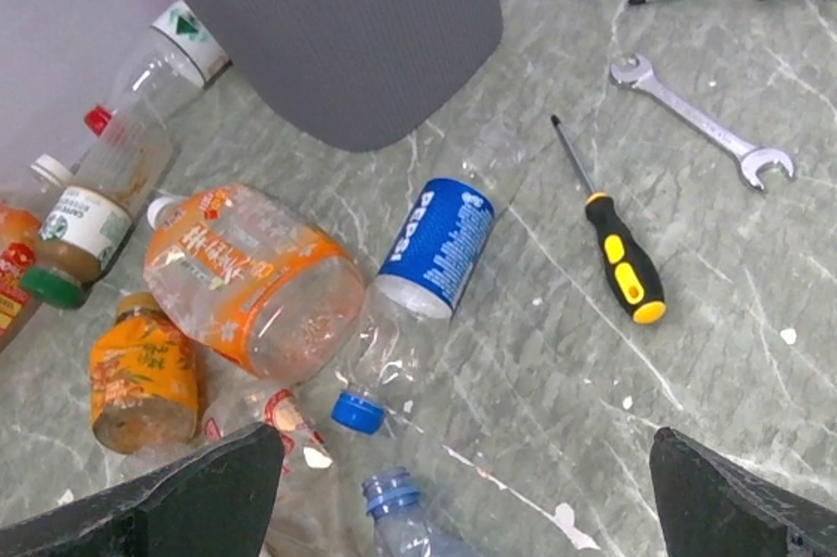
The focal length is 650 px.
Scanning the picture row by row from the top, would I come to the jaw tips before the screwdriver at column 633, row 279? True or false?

false

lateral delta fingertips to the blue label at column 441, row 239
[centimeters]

left by 2.7 centimeters

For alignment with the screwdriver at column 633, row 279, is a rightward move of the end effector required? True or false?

true

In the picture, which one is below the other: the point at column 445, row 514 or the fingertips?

the point at column 445, row 514

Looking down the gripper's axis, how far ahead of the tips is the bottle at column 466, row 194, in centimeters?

26.8 centimeters

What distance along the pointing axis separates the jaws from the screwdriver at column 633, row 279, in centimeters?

21.1 centimeters

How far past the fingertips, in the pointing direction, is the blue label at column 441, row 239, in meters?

0.239 meters

